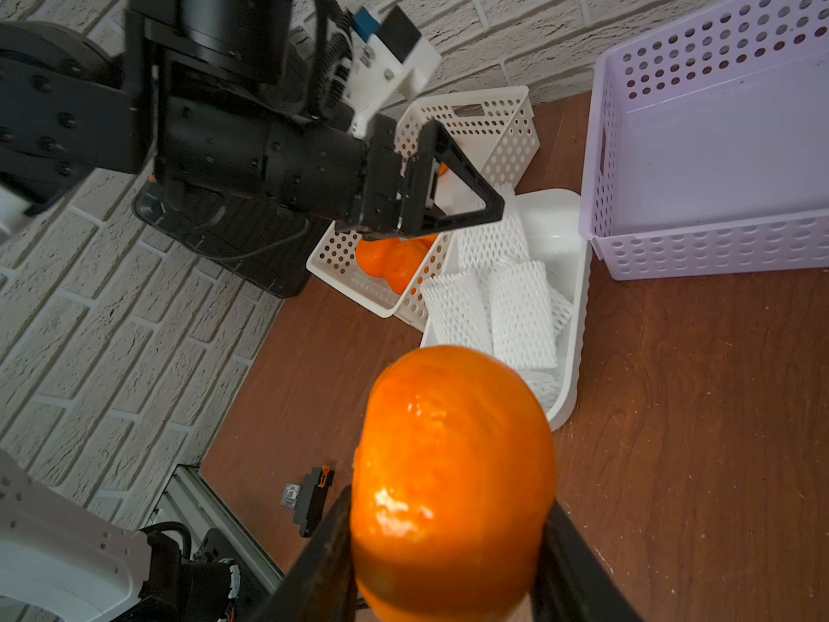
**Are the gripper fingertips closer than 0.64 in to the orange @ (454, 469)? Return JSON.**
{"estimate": false}

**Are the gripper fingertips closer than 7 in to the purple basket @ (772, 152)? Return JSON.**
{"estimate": false}

